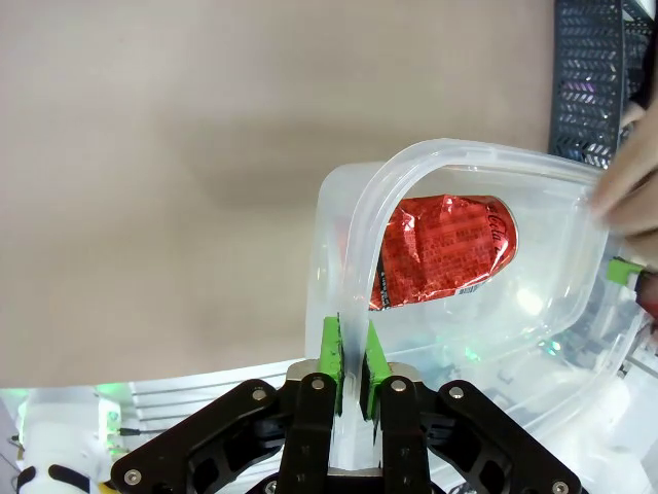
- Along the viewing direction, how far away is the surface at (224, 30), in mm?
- Approx. 272 mm.
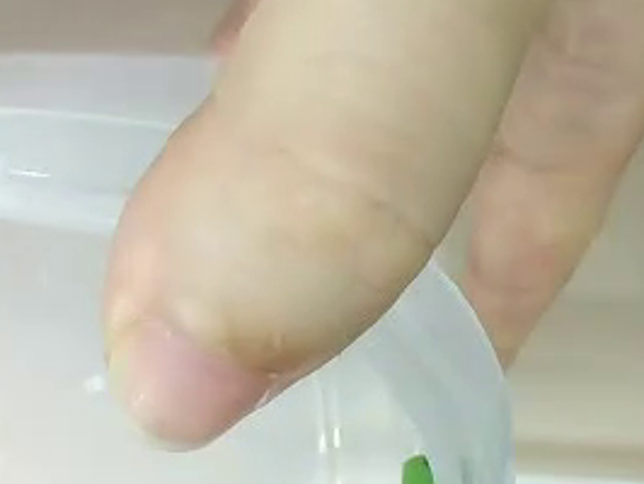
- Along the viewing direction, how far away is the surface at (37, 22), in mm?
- Approx. 343 mm.
